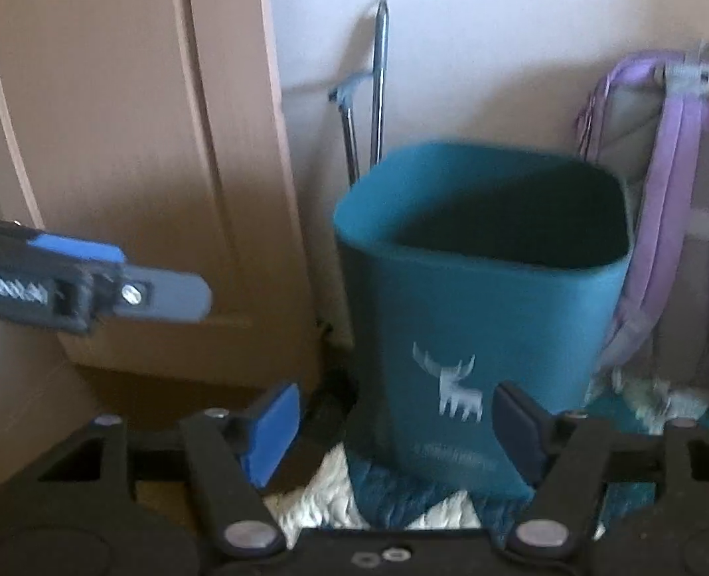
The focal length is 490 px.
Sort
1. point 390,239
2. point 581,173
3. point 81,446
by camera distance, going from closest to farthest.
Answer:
1. point 81,446
2. point 581,173
3. point 390,239

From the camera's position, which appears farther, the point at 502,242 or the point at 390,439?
the point at 502,242

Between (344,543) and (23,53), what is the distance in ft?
3.515

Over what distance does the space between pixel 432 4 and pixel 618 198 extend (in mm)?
444

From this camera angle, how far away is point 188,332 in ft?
3.536

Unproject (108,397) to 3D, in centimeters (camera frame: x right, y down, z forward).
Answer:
(-65.3, 28.8, 117.3)

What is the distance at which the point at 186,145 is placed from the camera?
0.808m

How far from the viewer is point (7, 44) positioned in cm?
72.8

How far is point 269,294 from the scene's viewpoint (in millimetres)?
963

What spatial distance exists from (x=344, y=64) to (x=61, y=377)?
115.2 cm

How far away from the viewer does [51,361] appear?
1294mm

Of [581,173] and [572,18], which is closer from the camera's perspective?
[581,173]

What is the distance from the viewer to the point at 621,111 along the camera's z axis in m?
0.525

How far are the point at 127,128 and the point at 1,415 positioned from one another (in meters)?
0.968

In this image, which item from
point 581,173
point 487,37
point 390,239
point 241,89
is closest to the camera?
point 581,173

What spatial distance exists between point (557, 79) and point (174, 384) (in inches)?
42.59

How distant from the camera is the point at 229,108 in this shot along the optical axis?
0.745 m

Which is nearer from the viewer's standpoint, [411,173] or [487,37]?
[411,173]

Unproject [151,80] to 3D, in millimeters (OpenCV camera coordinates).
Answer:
(-353, -348, 743)

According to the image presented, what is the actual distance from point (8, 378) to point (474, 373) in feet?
4.886

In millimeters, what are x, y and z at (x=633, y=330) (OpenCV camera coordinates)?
(336, 53, 531)

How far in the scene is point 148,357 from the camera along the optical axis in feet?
3.825

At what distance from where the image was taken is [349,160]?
0.748 metres
